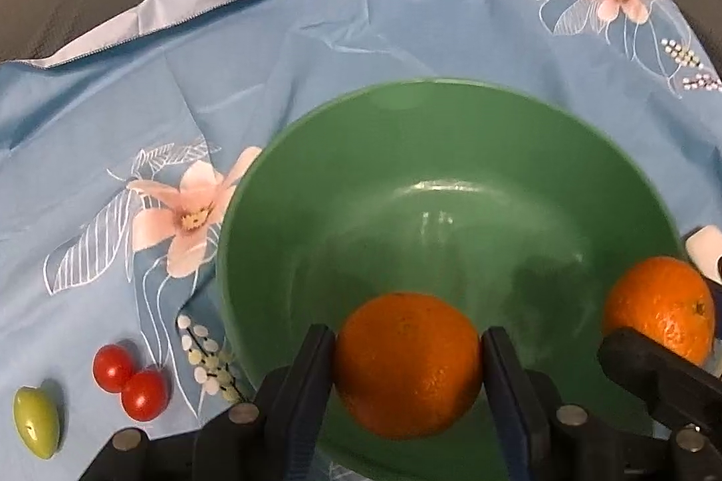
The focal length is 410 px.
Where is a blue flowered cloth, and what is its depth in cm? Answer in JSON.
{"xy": [73, 251], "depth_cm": 19.7}
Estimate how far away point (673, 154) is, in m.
0.329
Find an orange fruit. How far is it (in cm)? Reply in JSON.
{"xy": [405, 356], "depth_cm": 10.3}
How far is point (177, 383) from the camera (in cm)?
18.8
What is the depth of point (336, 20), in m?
0.367
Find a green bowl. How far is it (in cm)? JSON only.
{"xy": [479, 197], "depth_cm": 25.7}
